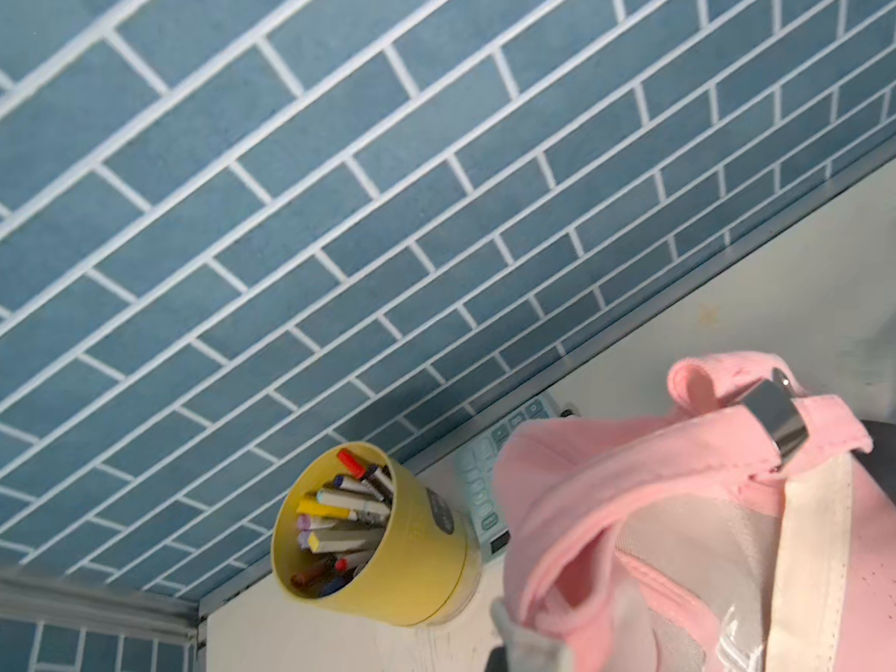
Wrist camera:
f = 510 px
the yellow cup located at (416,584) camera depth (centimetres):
40
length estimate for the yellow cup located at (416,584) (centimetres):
17
